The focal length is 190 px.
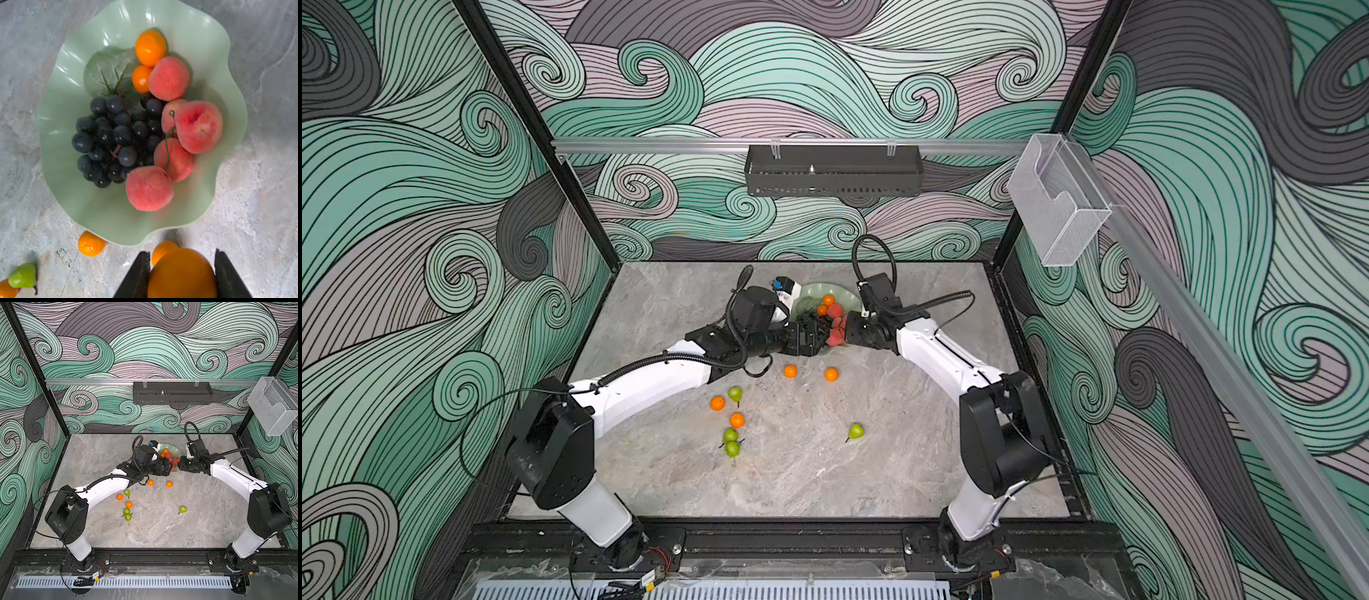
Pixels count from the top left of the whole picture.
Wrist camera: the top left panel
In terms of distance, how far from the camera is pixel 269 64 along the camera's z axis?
187 mm

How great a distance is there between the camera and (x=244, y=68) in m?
0.199

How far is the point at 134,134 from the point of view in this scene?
198mm

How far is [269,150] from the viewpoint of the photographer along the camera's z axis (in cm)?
18.0

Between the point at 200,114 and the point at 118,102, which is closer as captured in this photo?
the point at 200,114

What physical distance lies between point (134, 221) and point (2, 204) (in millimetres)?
294

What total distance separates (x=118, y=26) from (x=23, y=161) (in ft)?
0.865

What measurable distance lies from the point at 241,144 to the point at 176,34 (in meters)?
0.125

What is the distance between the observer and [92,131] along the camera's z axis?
200mm

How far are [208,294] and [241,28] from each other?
241 mm

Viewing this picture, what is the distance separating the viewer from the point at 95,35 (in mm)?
229

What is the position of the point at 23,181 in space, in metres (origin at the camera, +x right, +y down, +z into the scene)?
(-0.201, 0.051, 0.350)

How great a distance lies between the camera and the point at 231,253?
0.614 ft

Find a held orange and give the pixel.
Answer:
(182, 284)

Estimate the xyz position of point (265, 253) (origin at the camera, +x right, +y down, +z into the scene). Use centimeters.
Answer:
(11.7, 9.9, 17.2)

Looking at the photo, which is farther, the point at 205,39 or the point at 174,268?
the point at 205,39

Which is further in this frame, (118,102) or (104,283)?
(104,283)

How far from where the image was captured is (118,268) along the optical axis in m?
0.250
